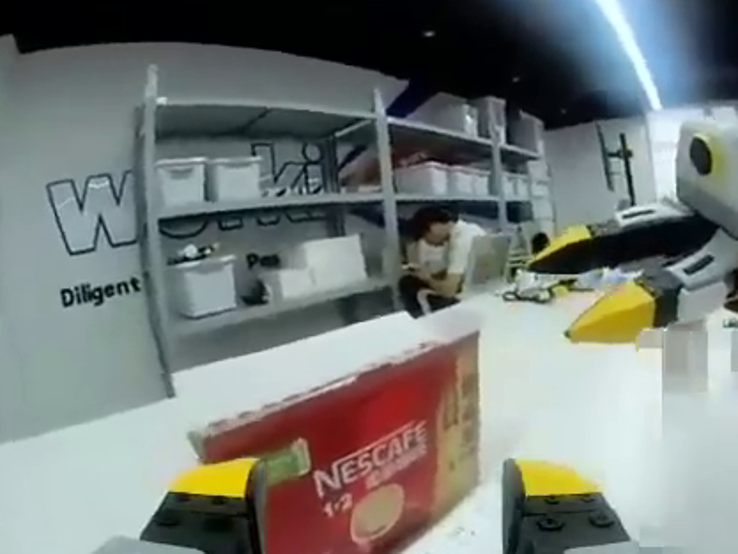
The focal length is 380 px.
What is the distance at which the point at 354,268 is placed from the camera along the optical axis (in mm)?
2331

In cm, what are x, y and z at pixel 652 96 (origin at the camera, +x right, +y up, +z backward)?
(349.1, 233.6, -327.5)

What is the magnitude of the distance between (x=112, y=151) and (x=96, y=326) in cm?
101.7

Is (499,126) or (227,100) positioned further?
(499,126)

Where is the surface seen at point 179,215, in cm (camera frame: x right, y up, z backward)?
(-88.0, 29.0, -156.3)

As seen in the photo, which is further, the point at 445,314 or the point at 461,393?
the point at 445,314

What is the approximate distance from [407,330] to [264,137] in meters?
2.449

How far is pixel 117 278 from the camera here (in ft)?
5.975

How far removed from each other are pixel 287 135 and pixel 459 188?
1.403 meters

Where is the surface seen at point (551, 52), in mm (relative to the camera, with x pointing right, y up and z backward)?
(1671, 2155, -2759)

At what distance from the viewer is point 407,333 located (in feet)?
1.021

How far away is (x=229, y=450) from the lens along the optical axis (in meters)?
0.176

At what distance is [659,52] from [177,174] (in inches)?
163.81

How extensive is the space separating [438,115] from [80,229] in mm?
3002

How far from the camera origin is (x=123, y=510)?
0.298m

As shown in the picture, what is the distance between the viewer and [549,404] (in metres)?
0.459

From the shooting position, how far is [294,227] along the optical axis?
2611 millimetres

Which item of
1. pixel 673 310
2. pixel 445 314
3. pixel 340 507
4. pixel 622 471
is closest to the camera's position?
pixel 673 310

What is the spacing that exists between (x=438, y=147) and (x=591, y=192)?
8.210 feet

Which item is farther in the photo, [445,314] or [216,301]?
[216,301]

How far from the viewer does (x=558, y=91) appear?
12.006 ft

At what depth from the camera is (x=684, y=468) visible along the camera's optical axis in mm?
243

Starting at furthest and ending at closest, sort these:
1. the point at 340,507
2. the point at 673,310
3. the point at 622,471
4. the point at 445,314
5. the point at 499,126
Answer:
1. the point at 499,126
2. the point at 445,314
3. the point at 622,471
4. the point at 340,507
5. the point at 673,310
